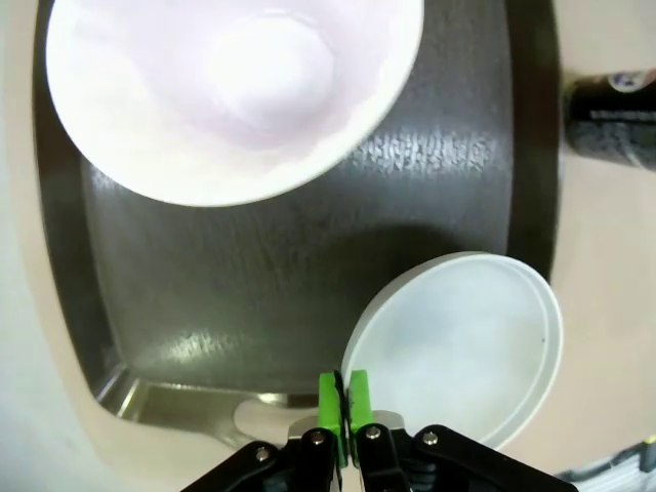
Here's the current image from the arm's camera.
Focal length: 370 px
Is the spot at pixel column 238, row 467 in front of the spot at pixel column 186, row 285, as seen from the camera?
Yes.
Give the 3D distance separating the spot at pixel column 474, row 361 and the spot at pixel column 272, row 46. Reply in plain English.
I'd say 18.0 cm.
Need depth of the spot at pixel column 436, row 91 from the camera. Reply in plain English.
Somewhere near 17.5 cm.
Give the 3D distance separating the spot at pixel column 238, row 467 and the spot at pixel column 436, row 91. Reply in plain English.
About 18.4 cm.
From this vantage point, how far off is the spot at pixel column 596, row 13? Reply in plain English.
That's 15.8 cm.
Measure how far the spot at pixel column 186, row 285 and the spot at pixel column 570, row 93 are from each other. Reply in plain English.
It's about 25.3 cm.
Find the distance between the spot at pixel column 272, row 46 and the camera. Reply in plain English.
16.4 cm.
